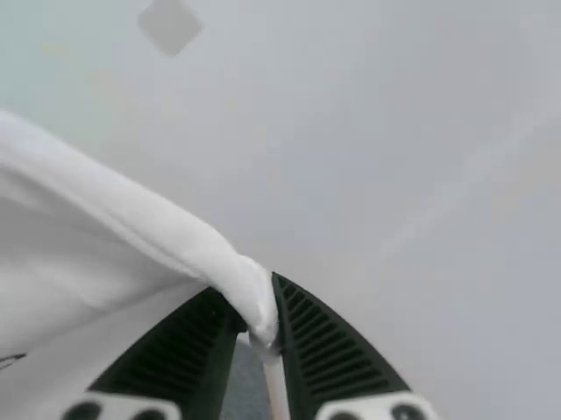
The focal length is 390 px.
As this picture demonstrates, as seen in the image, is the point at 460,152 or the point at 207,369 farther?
the point at 460,152

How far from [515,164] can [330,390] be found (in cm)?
58.2

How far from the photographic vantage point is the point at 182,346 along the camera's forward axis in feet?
0.31

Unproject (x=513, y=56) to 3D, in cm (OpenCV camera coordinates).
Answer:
(30.1, -20.7, 53.2)

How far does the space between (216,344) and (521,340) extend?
510mm

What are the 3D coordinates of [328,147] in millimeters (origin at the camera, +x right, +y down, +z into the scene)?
(59, -96, 597)

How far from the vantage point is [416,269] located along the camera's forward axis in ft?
2.00

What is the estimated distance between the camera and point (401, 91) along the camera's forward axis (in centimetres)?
56.0

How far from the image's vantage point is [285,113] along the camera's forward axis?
56.8 centimetres

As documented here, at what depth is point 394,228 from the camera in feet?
2.15

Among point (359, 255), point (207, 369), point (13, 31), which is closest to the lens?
point (207, 369)

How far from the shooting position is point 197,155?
0.58 metres

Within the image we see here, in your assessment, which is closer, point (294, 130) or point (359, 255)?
point (294, 130)

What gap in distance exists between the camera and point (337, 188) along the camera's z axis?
2.067ft

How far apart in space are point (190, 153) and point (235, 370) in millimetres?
340

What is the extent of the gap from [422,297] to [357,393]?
0.55 m

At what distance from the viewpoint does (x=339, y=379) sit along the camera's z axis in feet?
0.28

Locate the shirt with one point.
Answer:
(105, 227)
